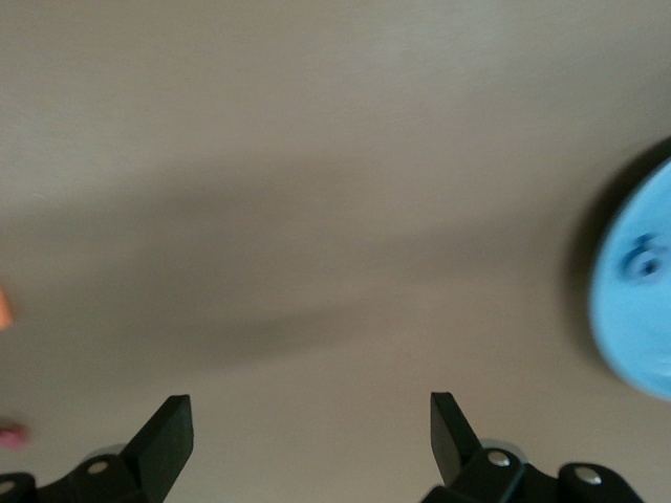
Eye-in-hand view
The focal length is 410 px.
**Tell me the distance between the camera and pixel (65, 113).**
Approximately 23.6 centimeters

**Find the distance between the blue plate at (640, 315) and pixel (65, 113).**
Approximately 39.5 centimeters

**Guess how far the blue plate at (640, 315) is from the lens.**
Approximately 28.2 centimeters

**From the camera, how far is pixel (175, 107)?**
Approximately 23.7 centimeters

**Which is nearest the camera out of pixel (317, 283) and pixel (189, 72)?**
Pixel (189, 72)

